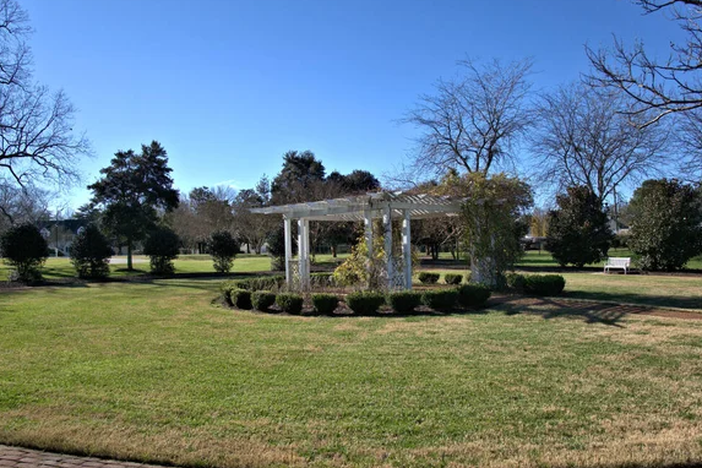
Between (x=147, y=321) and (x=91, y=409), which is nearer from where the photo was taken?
(x=91, y=409)

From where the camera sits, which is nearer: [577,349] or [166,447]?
[166,447]

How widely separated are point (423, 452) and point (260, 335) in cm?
542

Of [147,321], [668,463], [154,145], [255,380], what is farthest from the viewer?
[154,145]

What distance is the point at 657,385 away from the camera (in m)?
5.47

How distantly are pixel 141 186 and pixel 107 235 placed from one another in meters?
3.76

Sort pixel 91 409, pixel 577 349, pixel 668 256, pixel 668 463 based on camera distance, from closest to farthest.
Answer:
pixel 668 463
pixel 91 409
pixel 577 349
pixel 668 256

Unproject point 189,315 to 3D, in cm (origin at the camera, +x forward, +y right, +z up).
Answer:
(1138, -383, -193)

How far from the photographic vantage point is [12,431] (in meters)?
4.21

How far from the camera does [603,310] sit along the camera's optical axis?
10.8 metres

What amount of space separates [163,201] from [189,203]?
36.3 metres

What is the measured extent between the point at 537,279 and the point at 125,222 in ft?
83.3

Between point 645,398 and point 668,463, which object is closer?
point 668,463

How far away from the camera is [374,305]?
434 inches

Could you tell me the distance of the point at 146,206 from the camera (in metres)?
31.1

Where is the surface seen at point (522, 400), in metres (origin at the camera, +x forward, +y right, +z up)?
(5.02, 1.79, -1.74)

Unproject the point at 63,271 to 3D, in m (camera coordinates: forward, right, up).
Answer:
(28.68, -17.16, -2.23)

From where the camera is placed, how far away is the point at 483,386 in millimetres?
5454

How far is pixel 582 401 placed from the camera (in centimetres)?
498

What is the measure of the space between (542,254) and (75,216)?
2661 inches

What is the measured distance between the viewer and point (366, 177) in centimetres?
4687

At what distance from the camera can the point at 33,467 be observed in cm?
361

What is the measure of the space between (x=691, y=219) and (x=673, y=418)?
73.4 feet
